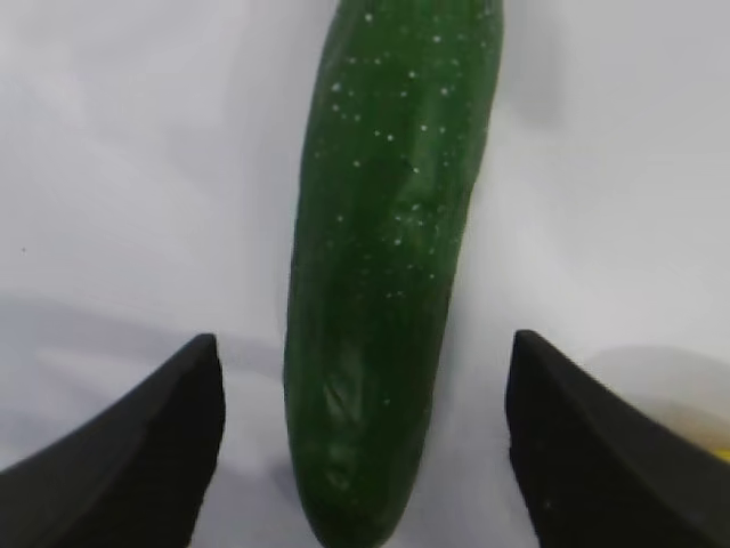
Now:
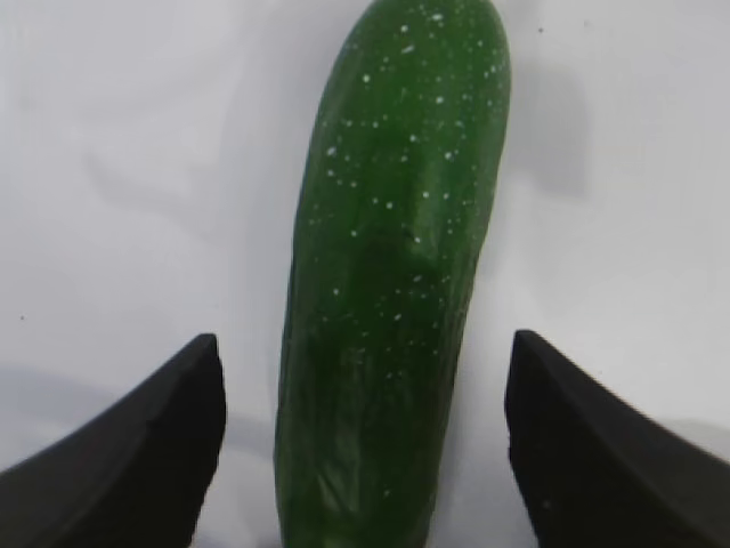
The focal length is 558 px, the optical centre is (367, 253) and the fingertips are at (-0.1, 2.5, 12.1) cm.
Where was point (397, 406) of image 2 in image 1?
[395, 326]
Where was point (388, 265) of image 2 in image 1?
[388, 194]
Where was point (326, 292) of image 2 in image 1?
[331, 219]
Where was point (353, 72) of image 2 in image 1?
[355, 12]
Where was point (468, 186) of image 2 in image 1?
[463, 122]
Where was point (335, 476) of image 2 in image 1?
[340, 387]
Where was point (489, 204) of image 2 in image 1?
[483, 140]
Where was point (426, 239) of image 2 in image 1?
[423, 169]
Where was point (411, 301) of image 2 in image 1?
[409, 228]
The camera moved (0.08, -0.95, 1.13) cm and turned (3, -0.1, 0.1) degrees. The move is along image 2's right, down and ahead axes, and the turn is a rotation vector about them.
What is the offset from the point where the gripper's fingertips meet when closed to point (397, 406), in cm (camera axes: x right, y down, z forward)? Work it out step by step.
Same point in image 1: (395, 326)
Lens distortion: small
Corrected for the turn = (395, 326) rotated by (-3, 0.1, -0.1) degrees = (396, 356)
Shift in y = 356 - 406 = -50 px
Pixels from centre = 356 - 253 = 103 px
Depth = (focal length × move down - pixels from centre × move ahead) / shift = (558 × (-0.95) - 103 × 1.13) / (-50) = (-530.1 - 116.39) / (-50) = -646.49 / (-50) = 12.9 cm
Right of the camera = (x - centre x) × depth / focal length = (397 - 367) × 12.9 / 558 = 0.7 cm
Down from the camera = (y - centre y) × depth / focal length = (406 - 253) × 12.9 / 558 = 3.5 cm
Offset = (right, down, depth) - fingertips = (0.7, 3.5, 12.9) - (-0.1, 2.5, 12.1) = (0.8, 1.0, 0.8) cm
If I closed now, would that point be between the fingertips? maybe
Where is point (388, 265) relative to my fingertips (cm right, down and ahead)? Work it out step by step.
Same point in image 1: (388, 194)
Lens distortion: small
Corrected for the turn = (388, 194) rotated by (-3, 0.1, -0.1) degrees = (389, 223)
Shift in y = 223 - 265 = -42 px
Pixels from centre = 223 - 253 = -30 px
Depth = (focal length × move down - pixels from centre × move ahead) / shift = (558 × (-0.95) - (-30) × 1.13) / (-42) = (-530.1 - (-33.9)) / (-42) = -496.2 / (-42) = 11.8 cm
Right of the camera = (x - centre x) × depth / focal length = (388 - 367) × 11.8 / 558 = 0.4 cm
Down from the camera = (y - centre y) × depth / focal length = (265 - 253) × 11.8 / 558 = 0.3 cm
Offset = (right, down, depth) - fingertips = (0.4, 0.3, 11.8) - (-0.1, 2.5, 12.1) = (0.5, -2.2, -0.3) cm
If I closed now, would that point be between the fingertips? no
